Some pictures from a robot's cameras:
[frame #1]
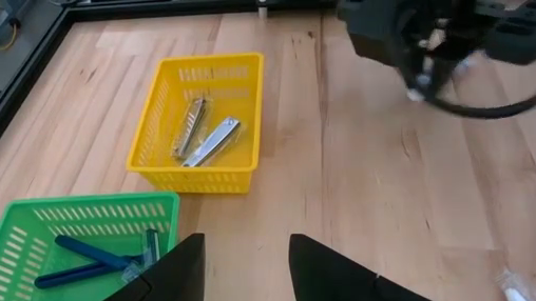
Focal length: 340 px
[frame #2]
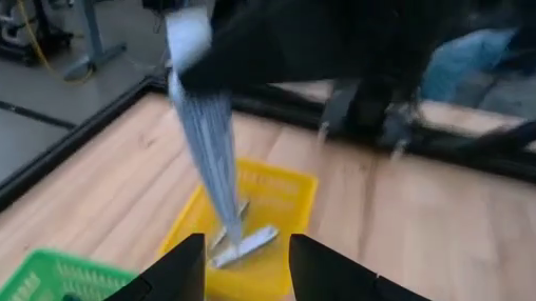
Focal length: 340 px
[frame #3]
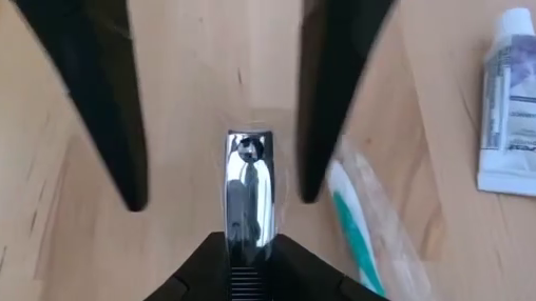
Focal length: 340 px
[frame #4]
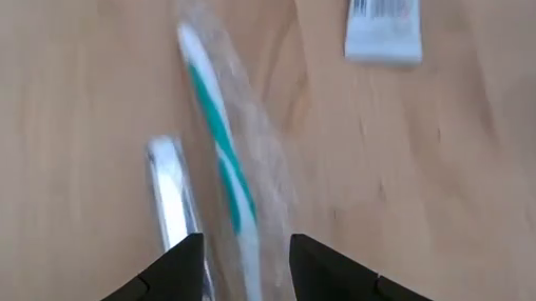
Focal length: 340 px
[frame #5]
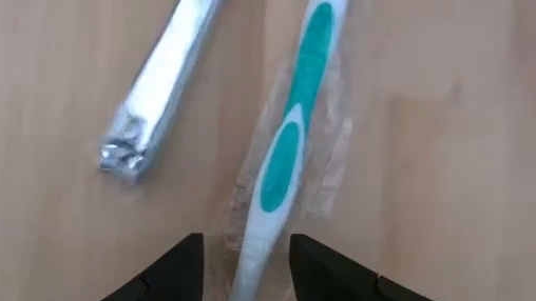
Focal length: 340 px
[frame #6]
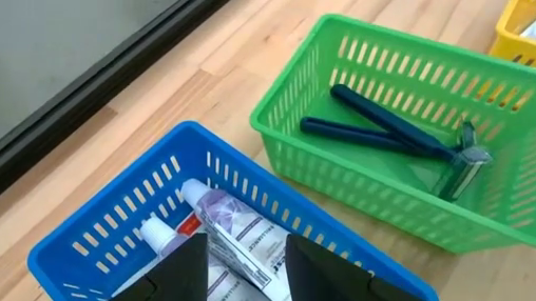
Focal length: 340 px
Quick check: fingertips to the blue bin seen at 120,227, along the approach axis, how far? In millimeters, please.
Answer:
77 millimeters.
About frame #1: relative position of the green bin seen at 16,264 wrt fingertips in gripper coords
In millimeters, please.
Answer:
Left 180 millimeters, then down 99 millimeters, then forward 150 millimeters.
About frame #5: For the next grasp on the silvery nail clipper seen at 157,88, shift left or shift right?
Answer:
Left.
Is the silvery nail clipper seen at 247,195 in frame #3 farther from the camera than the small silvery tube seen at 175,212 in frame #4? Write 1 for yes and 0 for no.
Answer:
0
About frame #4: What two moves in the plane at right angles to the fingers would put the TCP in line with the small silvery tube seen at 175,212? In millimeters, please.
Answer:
Left 27 millimeters, then up 3 millimeters.
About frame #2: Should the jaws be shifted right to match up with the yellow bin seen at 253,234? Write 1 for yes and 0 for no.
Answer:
1
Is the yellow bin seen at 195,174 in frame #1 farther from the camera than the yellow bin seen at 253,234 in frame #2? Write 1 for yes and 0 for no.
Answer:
0
